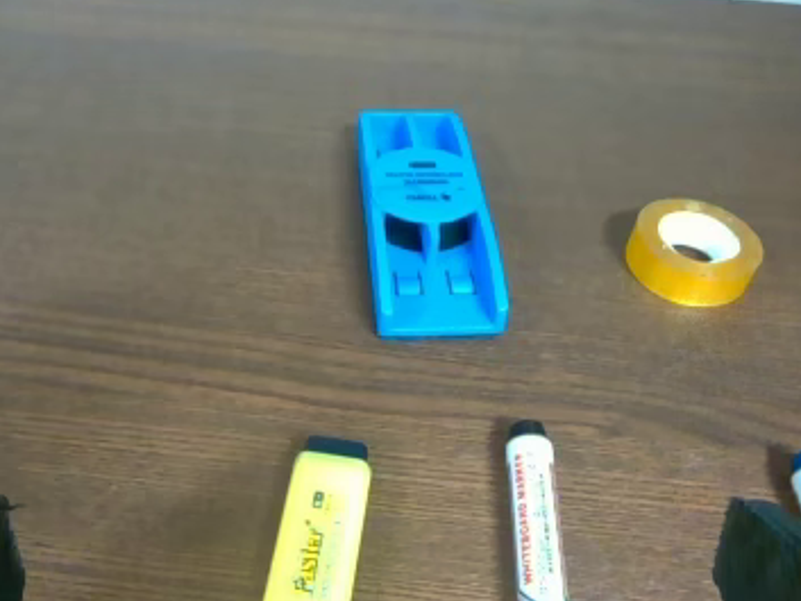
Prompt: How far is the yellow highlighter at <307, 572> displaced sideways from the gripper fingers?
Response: It comes to 2.1 cm left.

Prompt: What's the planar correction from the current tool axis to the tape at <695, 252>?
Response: It's 14.6 cm right and 6.4 cm down.

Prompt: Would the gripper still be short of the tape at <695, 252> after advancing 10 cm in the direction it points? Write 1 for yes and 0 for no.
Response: 1

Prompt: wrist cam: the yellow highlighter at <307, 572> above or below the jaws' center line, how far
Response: Approximately 10.4 cm down.

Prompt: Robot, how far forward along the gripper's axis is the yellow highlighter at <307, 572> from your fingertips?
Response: I'd say 9.0 cm.

